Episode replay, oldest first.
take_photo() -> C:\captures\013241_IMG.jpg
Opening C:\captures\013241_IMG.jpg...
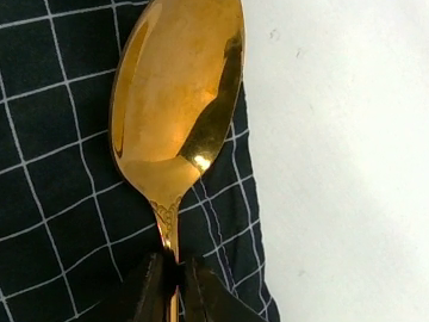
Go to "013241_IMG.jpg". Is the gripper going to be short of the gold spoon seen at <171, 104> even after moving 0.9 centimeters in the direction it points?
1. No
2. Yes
2
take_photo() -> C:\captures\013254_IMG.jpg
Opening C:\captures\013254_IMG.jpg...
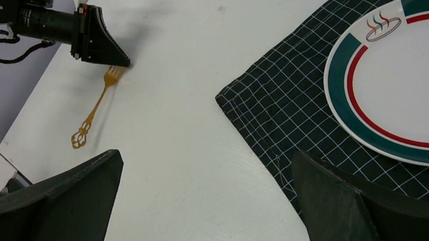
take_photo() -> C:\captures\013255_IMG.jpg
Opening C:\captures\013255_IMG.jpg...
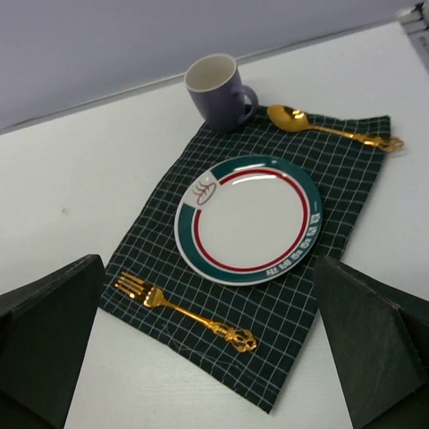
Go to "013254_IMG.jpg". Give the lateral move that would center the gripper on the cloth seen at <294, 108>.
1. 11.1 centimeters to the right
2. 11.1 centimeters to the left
1
